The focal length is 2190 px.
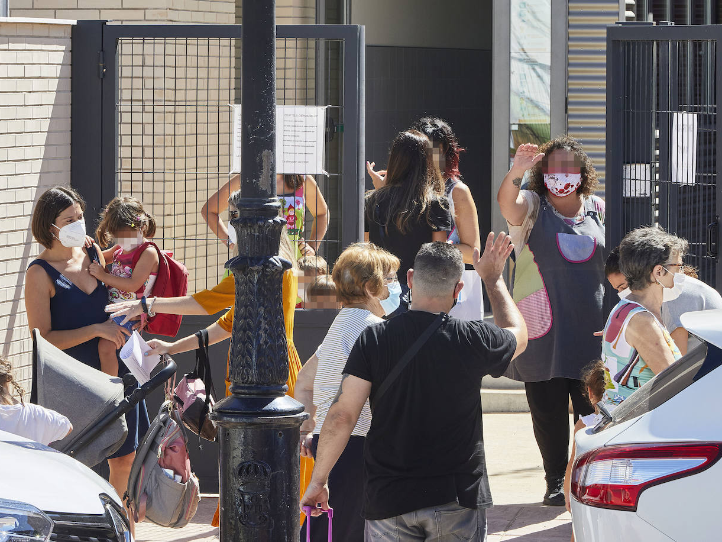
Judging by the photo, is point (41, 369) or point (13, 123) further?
point (13, 123)

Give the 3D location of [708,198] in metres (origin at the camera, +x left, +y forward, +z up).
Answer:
(-1.96, 12.35, 0.41)

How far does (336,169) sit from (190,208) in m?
1.00

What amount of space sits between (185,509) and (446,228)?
262 cm

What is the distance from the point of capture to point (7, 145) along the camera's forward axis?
12881 millimetres

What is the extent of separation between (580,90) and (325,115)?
5.65m

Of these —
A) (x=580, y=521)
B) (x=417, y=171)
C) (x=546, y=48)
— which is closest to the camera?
(x=580, y=521)

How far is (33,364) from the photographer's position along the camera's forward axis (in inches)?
367

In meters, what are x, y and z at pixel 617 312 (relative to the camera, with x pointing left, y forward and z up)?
(-1.11, 9.45, -0.18)

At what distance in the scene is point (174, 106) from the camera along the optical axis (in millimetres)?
13260

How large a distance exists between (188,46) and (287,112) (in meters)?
3.37

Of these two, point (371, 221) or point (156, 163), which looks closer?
point (371, 221)

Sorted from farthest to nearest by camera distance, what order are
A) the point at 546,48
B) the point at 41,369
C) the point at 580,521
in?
the point at 546,48 → the point at 41,369 → the point at 580,521

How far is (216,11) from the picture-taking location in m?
19.0

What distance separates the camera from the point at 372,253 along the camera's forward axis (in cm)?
900

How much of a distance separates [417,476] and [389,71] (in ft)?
53.0

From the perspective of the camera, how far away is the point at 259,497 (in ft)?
26.7

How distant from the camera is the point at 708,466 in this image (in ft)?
21.1

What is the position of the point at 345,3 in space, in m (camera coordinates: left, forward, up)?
(0.16, 21.53, 2.63)

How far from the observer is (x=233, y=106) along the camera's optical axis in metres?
13.1

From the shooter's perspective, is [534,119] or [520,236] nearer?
[520,236]

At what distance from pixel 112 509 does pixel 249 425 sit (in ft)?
2.07

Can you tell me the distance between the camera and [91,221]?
13539mm
